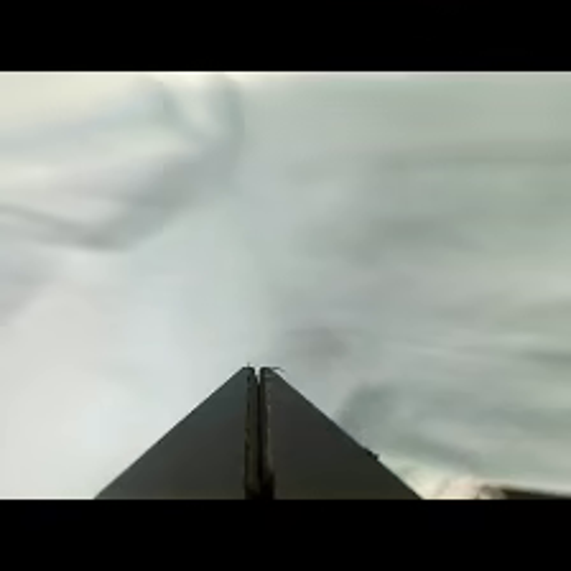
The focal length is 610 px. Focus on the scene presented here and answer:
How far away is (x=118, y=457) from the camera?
250mm

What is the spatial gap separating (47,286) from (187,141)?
3.03 inches

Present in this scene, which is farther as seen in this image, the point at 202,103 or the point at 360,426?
the point at 360,426

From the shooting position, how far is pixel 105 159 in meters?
0.217

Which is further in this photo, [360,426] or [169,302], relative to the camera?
[360,426]

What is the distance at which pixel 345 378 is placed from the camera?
0.343m

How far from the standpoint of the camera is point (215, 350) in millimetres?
271

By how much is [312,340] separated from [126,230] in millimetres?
125

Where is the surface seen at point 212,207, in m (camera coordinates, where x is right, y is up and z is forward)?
(-0.022, 0.036, 0.254)

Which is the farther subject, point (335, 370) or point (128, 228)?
point (335, 370)

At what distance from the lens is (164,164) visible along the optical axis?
9.19 inches

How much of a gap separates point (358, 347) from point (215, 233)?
0.127 metres

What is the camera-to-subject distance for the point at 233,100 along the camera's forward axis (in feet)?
0.811

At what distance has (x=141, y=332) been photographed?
0.242 m

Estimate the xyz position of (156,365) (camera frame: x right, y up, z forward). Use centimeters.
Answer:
(-4.5, -2.9, 25.1)

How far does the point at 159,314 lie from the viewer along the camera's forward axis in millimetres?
246

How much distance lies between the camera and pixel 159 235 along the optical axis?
0.784 feet

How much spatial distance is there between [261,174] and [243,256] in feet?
0.119

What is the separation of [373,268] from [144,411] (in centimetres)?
15.1

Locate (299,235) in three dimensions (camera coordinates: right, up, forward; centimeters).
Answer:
(1.6, 2.8, 29.0)

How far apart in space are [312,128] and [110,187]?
10.3 centimetres
